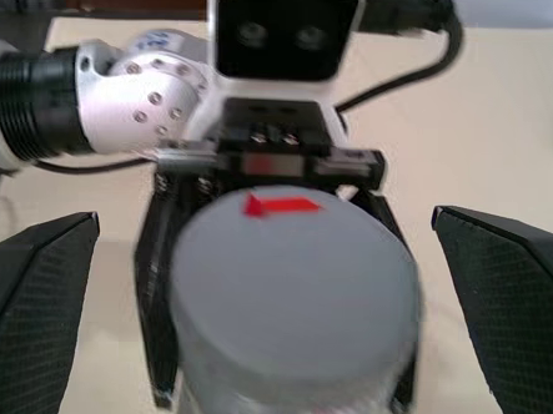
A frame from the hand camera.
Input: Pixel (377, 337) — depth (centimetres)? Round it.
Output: About 9 centimetres.
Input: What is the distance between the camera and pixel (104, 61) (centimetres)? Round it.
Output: Its depth is about 23 centimetres.
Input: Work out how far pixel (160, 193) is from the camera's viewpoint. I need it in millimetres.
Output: The camera is 152 millimetres from pixel (160, 193).
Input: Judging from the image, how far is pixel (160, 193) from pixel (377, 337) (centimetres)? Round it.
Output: Estimated: 9 centimetres.
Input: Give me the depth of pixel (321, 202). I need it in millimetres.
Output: It's 108 millimetres away.
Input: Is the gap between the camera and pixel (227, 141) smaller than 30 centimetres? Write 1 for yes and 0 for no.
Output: 1
